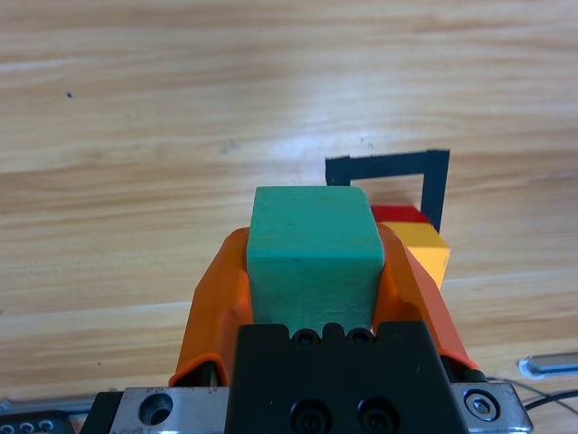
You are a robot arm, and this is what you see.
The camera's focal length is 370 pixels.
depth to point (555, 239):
13.4 inches
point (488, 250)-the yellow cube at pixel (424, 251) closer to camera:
the yellow cube at pixel (424, 251)
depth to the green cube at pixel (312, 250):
4.3 inches
